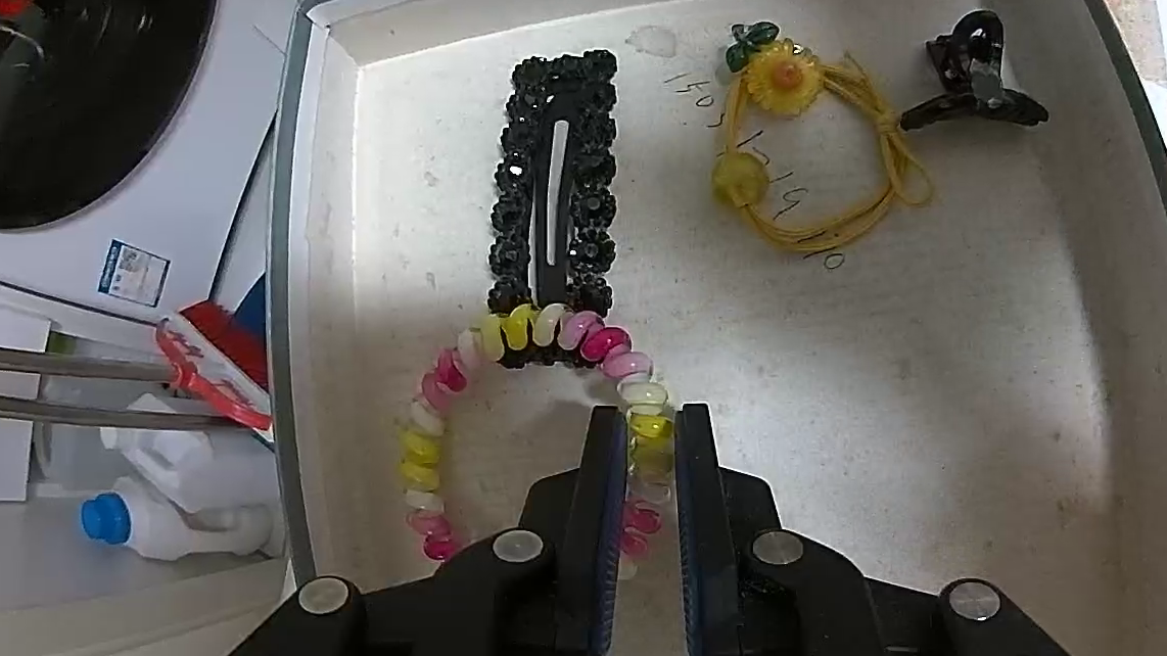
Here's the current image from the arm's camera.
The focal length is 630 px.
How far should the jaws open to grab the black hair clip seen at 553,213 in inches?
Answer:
Probably around 1.1 inches.
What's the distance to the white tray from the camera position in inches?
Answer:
Around 5.3 inches.
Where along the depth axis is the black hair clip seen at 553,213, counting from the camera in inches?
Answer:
Depth: 5.7 inches.
